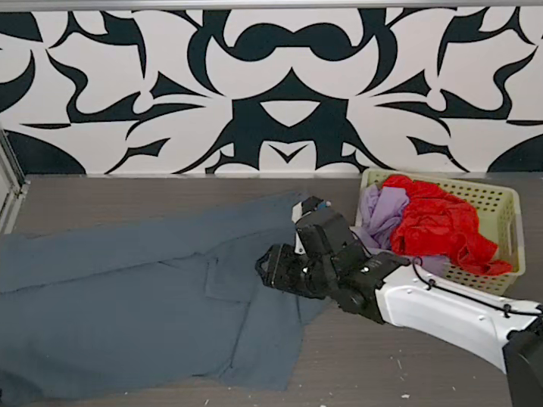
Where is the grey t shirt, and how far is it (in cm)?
(180, 290), 105.1 cm
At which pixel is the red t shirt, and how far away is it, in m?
(434, 223), 1.003 m
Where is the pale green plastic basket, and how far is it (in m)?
(498, 209), 1.140 m
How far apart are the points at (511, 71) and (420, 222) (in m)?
0.365
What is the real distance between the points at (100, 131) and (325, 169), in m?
0.488
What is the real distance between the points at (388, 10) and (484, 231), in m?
0.462
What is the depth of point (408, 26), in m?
1.017
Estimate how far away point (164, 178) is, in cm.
124.3
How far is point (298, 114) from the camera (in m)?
1.166
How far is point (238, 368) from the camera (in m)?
0.937
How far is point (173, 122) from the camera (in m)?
1.180
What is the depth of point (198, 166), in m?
1.269
